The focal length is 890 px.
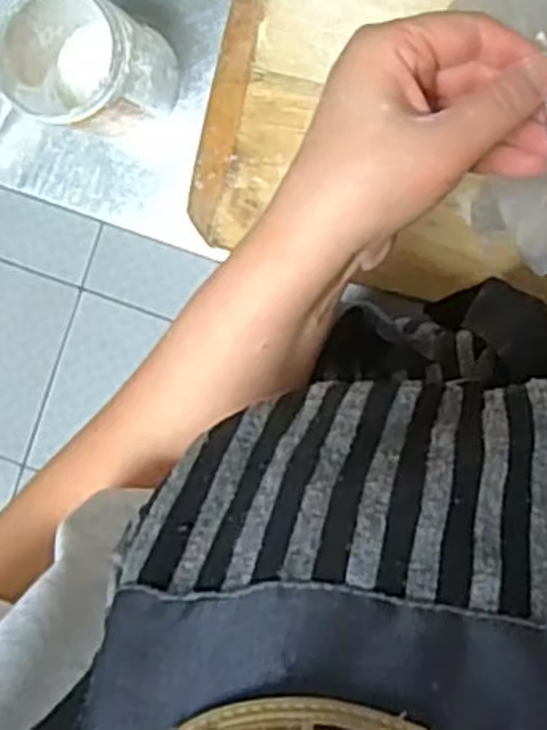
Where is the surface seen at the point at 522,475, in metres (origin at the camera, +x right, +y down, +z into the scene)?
(0.071, 0.030, 0.256)

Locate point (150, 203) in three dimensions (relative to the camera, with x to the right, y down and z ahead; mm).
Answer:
(-87, -117, 632)

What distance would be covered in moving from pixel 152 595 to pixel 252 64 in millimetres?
422

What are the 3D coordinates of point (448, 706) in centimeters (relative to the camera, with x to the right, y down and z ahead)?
(3.8, 7.2, 20.4)

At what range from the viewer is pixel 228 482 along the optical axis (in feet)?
0.86

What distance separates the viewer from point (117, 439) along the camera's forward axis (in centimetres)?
36.2

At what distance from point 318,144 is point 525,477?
14.1 cm

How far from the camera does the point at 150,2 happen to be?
62.9 centimetres

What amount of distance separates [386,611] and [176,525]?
6.4cm

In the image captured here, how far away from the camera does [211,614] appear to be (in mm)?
224

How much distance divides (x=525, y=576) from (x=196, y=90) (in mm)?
469

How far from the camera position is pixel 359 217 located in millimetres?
321

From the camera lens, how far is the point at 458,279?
0.55m

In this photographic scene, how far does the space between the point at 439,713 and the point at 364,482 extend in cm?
6.2

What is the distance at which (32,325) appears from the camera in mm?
1493

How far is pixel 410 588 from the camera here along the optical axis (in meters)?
0.22

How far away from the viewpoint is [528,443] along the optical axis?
0.865 feet
